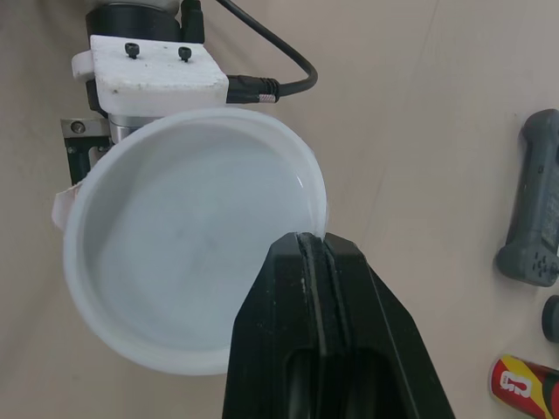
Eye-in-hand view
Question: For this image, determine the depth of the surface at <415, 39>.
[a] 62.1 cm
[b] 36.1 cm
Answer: [b]

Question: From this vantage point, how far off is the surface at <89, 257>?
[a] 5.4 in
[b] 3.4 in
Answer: [b]

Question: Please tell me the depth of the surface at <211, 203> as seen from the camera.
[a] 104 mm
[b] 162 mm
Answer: [a]

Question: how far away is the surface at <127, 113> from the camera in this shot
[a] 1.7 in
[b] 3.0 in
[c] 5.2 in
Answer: [c]

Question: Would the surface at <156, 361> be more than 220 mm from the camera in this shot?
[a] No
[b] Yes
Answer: [a]

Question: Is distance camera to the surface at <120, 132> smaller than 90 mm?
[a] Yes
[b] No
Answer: [b]

